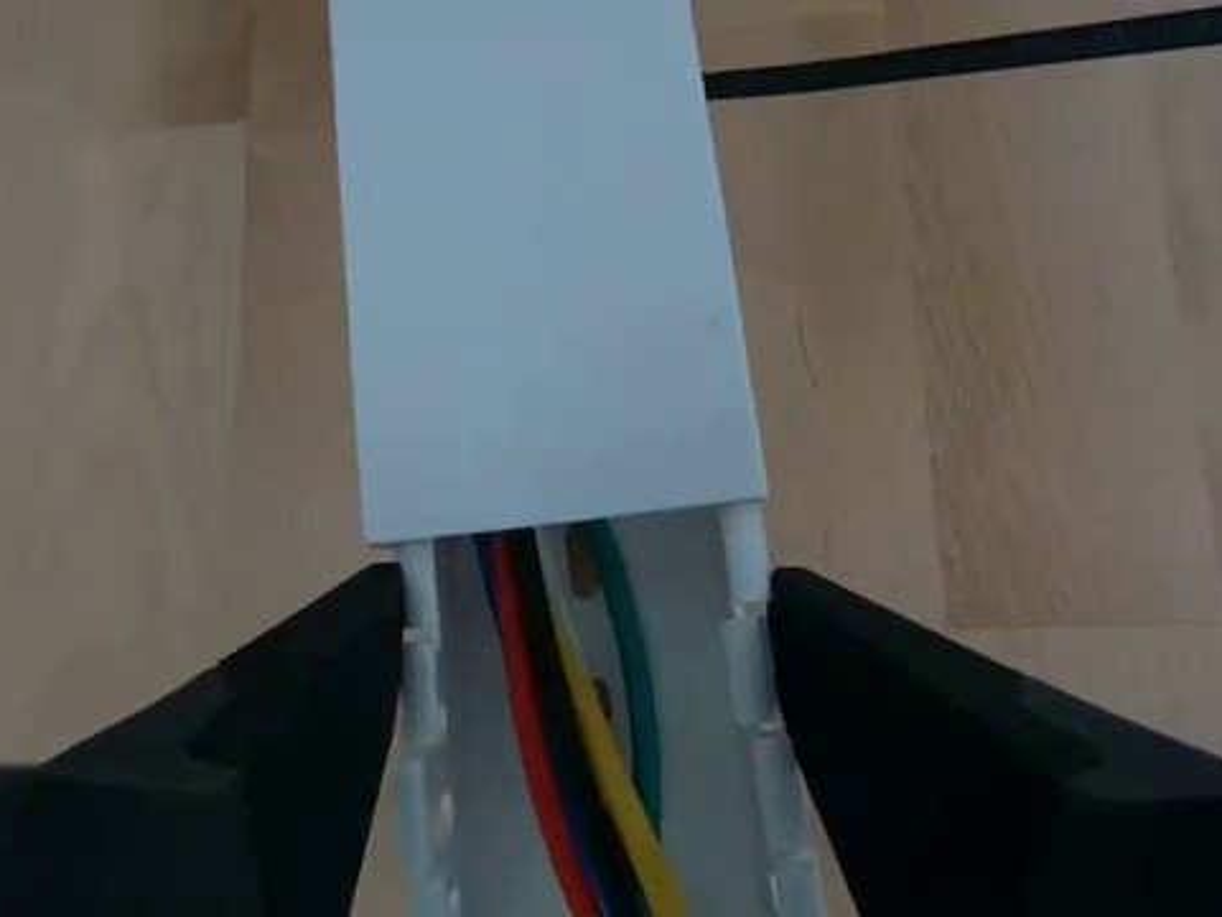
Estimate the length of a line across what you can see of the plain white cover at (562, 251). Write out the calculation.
Real span ≈ 4.9 cm
Endpoints: (347, 273), (727, 235)
Apparent span = √((727 - 347)² + (273 - 235)²) = 382 px
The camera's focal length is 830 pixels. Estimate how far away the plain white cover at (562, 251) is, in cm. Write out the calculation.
Depth = focal length · real span / apparent span = 830 · 4.9 / 382 = 10.6 cm
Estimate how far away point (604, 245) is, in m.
0.10
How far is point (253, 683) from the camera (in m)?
0.07
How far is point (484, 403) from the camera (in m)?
0.10
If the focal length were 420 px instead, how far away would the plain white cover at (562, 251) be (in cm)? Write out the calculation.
Depth = focal length · real span / apparent span = 420 · 4.9 / 382 = 5.4 cm
